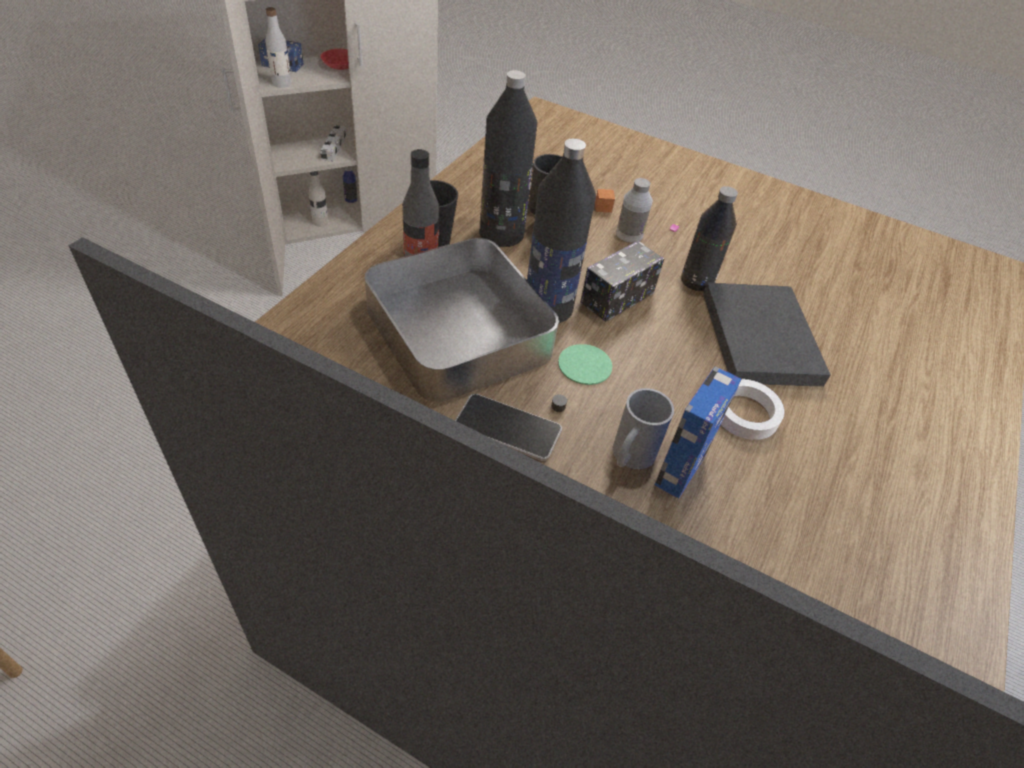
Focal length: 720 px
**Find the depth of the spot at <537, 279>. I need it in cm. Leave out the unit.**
117.3

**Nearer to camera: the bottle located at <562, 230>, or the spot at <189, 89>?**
bottle located at <562, 230>

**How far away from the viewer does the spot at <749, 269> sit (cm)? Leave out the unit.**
138.3

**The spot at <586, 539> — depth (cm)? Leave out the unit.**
68.6

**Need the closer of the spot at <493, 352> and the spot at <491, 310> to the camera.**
spot at <493, 352>

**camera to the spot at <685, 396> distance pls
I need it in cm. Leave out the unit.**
114.3

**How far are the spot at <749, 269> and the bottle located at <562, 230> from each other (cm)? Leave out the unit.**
48.1

